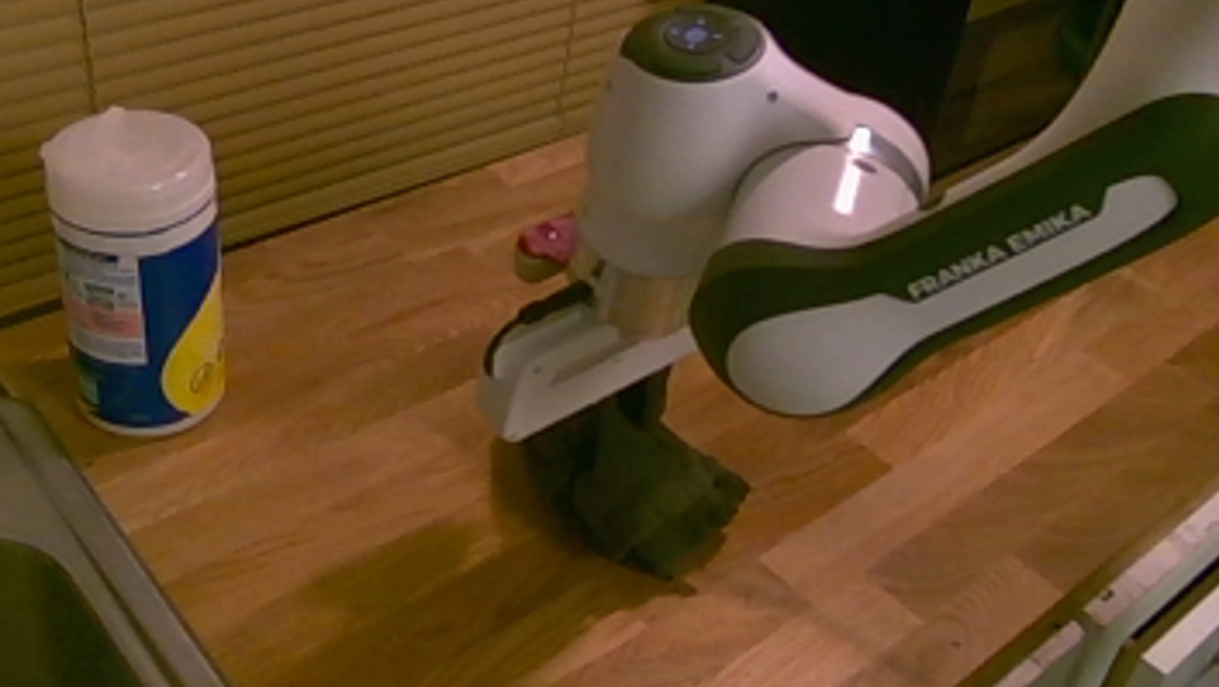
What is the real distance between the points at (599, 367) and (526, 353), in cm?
6.0
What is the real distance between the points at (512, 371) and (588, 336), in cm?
4.7
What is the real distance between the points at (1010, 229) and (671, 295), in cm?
22.2
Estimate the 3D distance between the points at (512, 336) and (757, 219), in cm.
16.8
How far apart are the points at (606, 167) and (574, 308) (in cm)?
9.9
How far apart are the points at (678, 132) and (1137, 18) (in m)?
0.212
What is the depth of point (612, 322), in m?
0.785
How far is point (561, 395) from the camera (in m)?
0.805
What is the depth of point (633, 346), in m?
0.816
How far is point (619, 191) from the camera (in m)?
0.717
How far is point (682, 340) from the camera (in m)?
0.844
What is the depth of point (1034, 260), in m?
0.577
